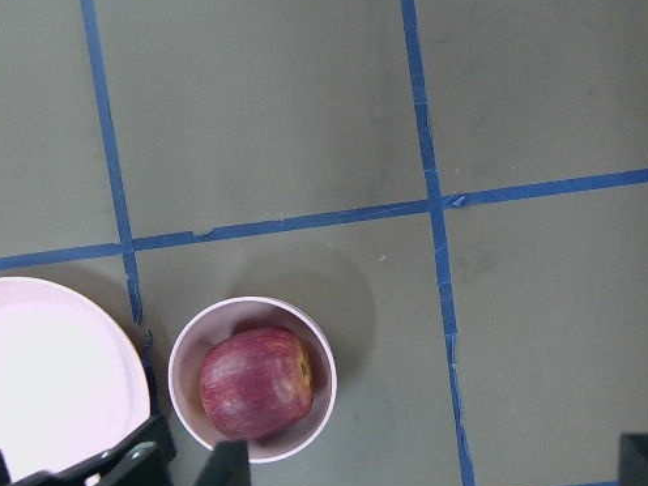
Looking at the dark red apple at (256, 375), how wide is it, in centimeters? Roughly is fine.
7 centimeters
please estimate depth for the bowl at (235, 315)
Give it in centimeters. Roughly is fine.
45 centimeters
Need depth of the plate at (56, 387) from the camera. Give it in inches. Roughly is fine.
19 inches
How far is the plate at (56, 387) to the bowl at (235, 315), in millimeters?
166 millimeters
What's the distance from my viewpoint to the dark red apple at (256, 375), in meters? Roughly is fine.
0.40 meters
